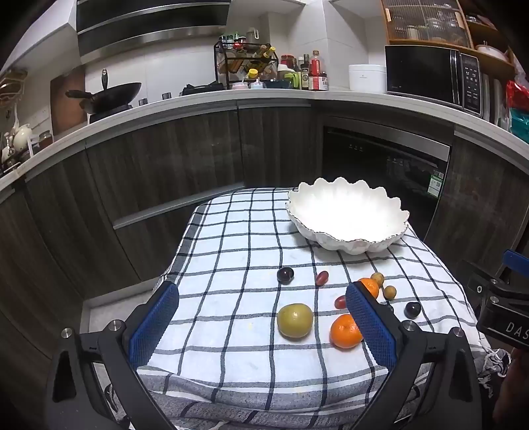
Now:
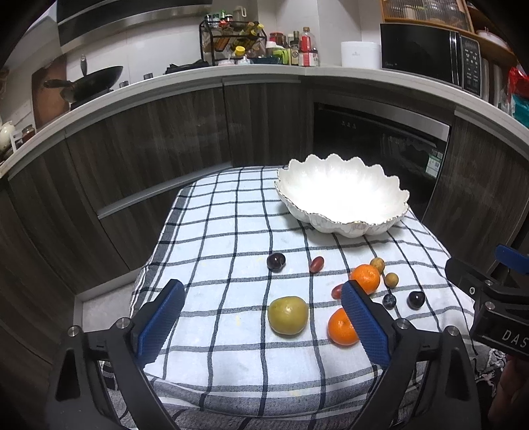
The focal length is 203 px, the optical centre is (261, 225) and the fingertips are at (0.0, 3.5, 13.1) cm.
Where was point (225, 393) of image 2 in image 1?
[236, 388]
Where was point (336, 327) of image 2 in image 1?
[338, 332]
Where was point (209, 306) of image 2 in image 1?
[223, 312]
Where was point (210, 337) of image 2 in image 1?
[224, 339]
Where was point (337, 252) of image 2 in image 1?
[341, 267]
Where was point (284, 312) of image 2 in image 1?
[292, 317]
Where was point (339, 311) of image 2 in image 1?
[342, 317]
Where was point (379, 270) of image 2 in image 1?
[378, 283]
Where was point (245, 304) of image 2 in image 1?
[257, 311]
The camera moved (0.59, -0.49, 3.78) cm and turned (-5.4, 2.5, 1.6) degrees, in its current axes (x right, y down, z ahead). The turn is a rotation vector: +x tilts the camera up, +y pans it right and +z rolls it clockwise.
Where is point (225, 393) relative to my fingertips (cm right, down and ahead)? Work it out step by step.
In image 1: (236, 388)
Lens distortion: too large to triangulate
Estimated depth ≈ 16.4 cm
Right of the camera ≈ -3.9 cm
Down from the camera ≈ 18.4 cm
Offset = (right, down, depth) - fingertips = (-3.9, 18.4, 16.4) - (0.0, 3.5, 13.1) = (-3.9, 14.9, 3.3) cm
Is that point where the fingertips would close? no
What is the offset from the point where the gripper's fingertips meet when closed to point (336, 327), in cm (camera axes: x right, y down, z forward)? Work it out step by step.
In image 1: (338, 332)
Lens distortion: too large to triangulate
Estimated depth ≈ 19.8 cm
Right of the camera ≈ 8.6 cm
Down from the camera ≈ 11.7 cm
Offset = (right, down, depth) - fingertips = (8.6, 11.7, 19.8) - (0.0, 3.5, 13.1) = (8.6, 8.2, 6.7) cm
Is that point where the fingertips would close? no
